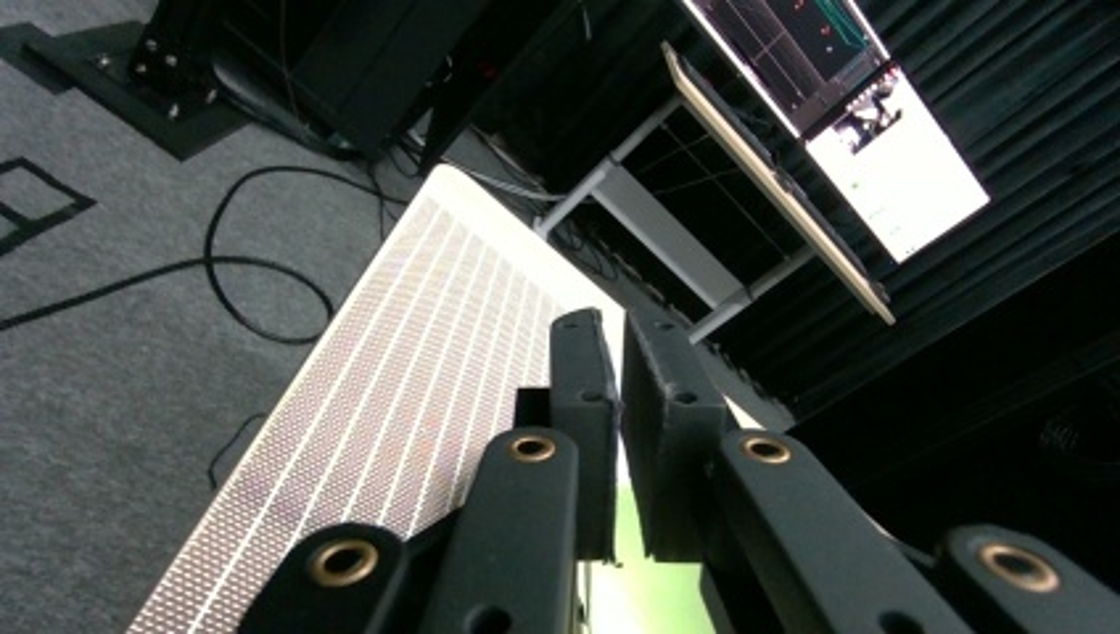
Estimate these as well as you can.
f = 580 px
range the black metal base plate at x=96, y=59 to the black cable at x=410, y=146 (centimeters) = 81.6
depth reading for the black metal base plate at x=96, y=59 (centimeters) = 114.9
